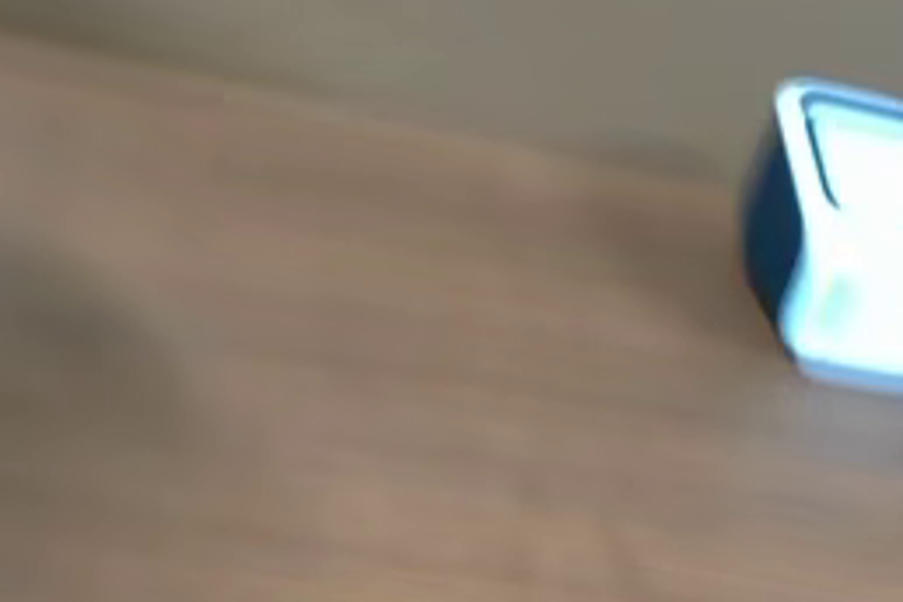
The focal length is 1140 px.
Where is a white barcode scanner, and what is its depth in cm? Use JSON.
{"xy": [862, 243], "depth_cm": 48.7}
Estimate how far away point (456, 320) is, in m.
0.470
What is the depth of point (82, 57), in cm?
59.4
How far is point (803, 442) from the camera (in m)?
0.457
